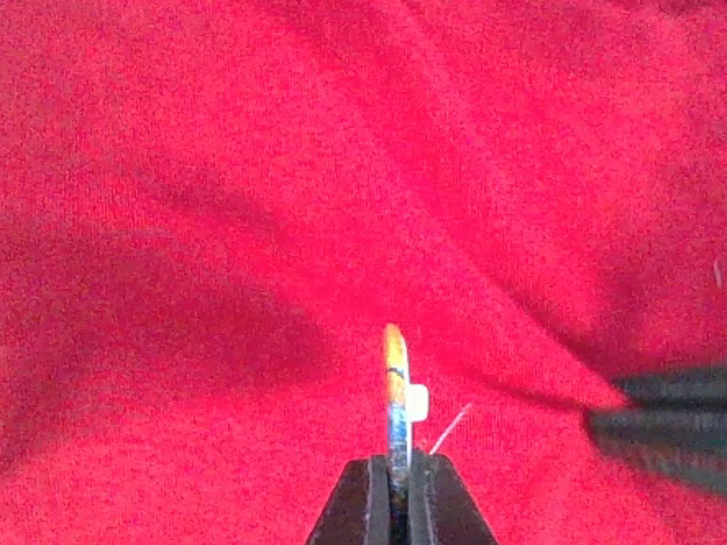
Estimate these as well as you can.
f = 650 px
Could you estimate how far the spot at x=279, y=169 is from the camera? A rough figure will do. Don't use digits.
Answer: sixteen centimetres
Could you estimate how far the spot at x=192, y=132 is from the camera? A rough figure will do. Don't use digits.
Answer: fifteen centimetres
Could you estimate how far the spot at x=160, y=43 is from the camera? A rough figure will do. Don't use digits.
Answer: sixteen centimetres
